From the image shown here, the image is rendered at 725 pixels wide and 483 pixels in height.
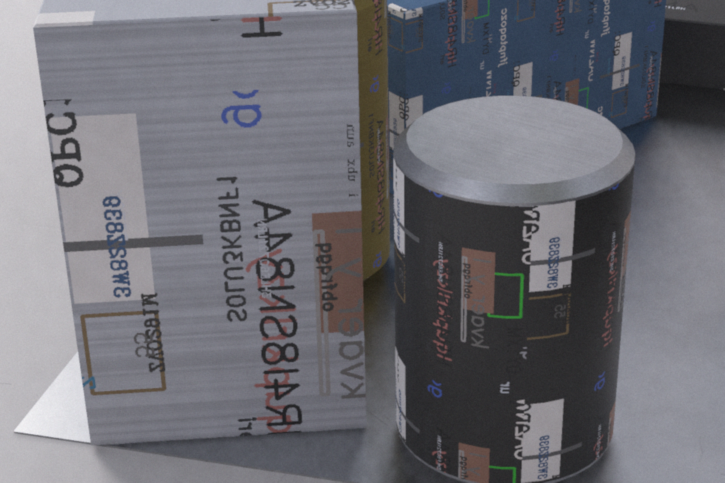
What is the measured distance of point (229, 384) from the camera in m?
0.471

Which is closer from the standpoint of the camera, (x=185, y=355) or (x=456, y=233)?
(x=456, y=233)

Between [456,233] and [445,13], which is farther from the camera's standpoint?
[445,13]

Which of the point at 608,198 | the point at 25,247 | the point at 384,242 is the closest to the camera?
the point at 608,198

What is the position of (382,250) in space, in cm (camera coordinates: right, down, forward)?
(0.8, 0.4, 56.9)

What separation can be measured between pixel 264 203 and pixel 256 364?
0.198 feet

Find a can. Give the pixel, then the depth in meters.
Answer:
(510, 286), 0.413 meters

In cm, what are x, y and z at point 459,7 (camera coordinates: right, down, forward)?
(4.2, -10.2, 60.8)

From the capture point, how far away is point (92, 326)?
0.456 meters

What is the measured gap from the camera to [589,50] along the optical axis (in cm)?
66.6

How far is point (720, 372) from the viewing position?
1.674 ft

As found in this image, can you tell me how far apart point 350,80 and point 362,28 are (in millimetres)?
97

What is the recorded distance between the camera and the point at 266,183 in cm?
43.6

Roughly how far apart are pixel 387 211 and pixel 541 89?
129 mm

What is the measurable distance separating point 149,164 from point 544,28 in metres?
0.270

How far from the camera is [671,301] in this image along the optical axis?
0.555 meters

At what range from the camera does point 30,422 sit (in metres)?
0.492

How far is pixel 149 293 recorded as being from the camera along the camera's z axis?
0.451 m
